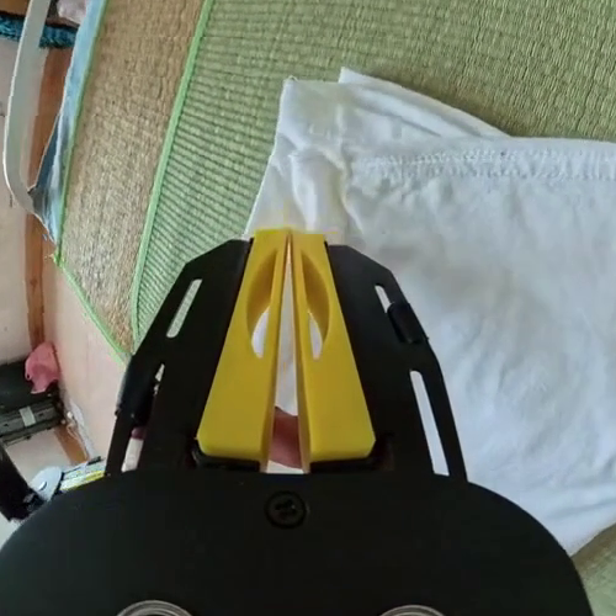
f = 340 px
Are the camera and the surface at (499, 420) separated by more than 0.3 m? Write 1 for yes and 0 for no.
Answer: 0
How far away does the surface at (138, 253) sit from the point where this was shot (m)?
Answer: 0.371 m
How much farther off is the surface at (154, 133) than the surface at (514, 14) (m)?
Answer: 0.190 m
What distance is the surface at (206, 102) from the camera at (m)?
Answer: 0.265 m
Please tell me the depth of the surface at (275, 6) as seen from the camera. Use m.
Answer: 0.202 m
